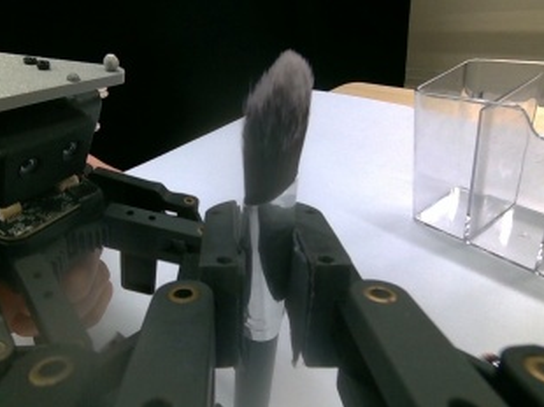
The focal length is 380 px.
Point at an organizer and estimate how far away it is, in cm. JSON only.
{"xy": [508, 118], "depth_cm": 19.2}
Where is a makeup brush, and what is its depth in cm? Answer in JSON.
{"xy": [265, 186], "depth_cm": 7.8}
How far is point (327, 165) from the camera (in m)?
0.378
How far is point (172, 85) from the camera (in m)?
0.819
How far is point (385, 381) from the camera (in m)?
0.053
